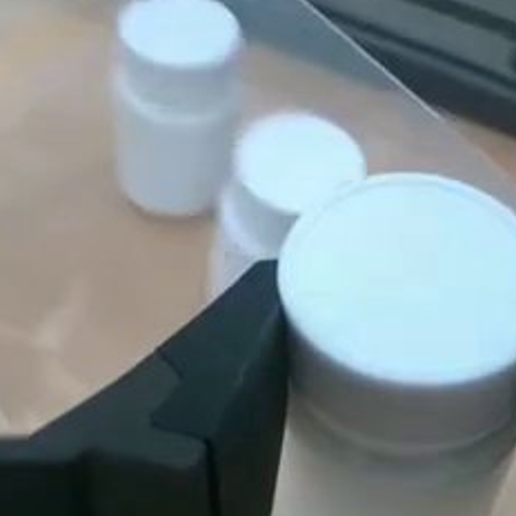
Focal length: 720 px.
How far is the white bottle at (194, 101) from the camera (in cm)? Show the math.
True span ≈ 3.9 cm
Opposite edges: (115, 99), (238, 103)
Span in the image = √((238 - 115)² + (103 - 99)²) = 123 px
Distance from the camera = focal length · true span / span in the image = 720 · 3.9 / 123 = 22.8 cm
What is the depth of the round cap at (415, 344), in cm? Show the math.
True span ≈ 3.7 cm
Opposite edges: (415, 174), (415, 450)
Span in the image = 450 - 174 = 276 px
Distance from the camera = focal length · true span / span in the image = 720 · 3.7 / 276 = 9.7 cm
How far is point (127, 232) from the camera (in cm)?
25.8
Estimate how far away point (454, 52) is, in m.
0.330
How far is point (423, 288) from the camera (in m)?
0.091
